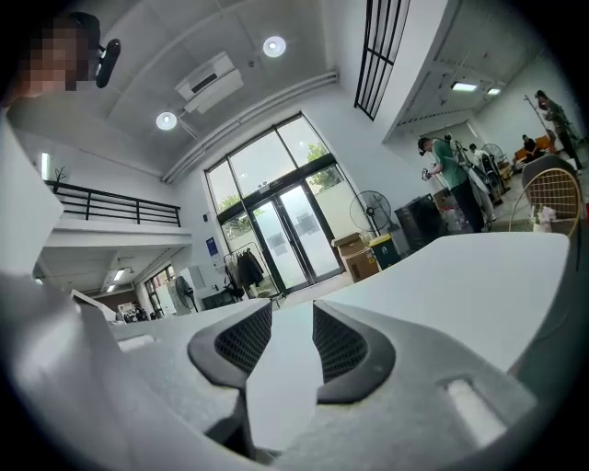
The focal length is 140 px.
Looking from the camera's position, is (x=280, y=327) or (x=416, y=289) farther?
(x=280, y=327)

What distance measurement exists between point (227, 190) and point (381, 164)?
390.6 centimetres

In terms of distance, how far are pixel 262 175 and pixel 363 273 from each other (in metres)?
3.196

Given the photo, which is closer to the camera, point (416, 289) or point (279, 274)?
point (416, 289)

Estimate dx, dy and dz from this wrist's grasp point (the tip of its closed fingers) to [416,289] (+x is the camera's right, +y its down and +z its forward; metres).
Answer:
(0.376, 0.114, 0.205)

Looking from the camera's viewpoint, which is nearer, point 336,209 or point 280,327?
point 280,327

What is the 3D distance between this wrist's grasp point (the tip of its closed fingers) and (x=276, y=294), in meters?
3.405

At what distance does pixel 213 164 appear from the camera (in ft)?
12.305

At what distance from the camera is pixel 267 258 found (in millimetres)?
3273

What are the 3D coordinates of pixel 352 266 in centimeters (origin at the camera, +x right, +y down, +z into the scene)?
(101.1, 55.4, 213.7)

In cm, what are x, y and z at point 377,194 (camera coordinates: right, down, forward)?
(170.7, -75.0, 244.0)

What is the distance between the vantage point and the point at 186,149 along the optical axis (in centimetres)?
360.4

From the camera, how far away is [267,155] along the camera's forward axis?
3.441 metres

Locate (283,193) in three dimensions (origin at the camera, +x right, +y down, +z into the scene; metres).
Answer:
(-0.176, -0.939, 3.281)

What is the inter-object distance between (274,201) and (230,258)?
68.03 inches

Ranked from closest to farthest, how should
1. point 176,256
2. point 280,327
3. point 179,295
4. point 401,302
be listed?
point 401,302 → point 280,327 → point 179,295 → point 176,256

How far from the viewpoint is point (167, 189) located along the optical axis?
3.498 m

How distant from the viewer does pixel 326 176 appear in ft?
10.149

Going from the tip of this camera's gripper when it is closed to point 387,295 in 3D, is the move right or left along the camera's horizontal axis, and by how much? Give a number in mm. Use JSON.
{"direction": "right", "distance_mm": 316}

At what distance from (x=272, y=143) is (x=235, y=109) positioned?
181.4cm

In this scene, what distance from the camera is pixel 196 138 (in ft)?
10.237

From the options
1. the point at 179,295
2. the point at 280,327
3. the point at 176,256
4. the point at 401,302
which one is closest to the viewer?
the point at 401,302

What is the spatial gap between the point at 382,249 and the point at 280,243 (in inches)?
83.84

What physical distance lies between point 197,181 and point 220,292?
321.5 centimetres

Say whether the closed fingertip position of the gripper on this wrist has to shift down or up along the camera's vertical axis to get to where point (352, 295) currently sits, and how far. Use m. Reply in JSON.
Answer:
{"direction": "down", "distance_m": 0.192}

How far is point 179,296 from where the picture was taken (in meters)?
2.816

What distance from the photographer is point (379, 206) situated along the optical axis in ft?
8.047
